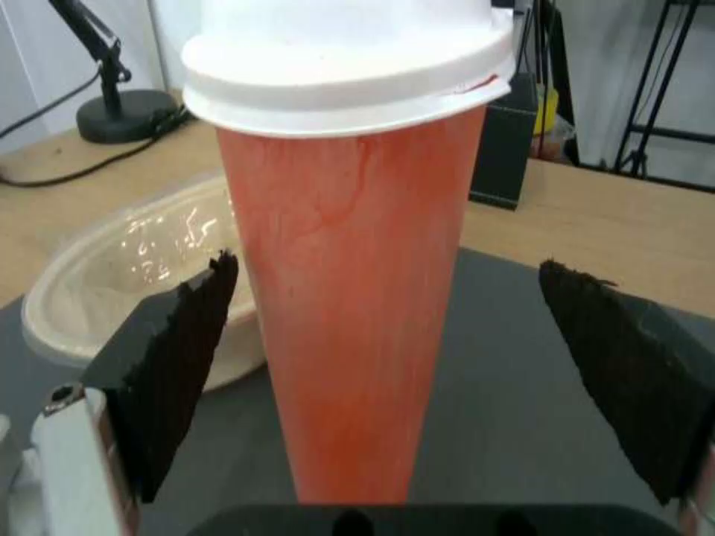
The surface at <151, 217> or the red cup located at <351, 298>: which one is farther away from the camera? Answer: Looks like the surface at <151, 217>.
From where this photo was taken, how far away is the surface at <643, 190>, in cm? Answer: Depth: 47.4 cm.
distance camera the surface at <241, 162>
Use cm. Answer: The depth is 9.1 cm.
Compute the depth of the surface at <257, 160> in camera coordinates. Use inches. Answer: I'd estimate 3.4 in.
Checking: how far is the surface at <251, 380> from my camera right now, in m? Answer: Maybe 0.262 m.
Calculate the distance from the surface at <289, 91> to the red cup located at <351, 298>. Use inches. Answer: I'd say 1.7 in.
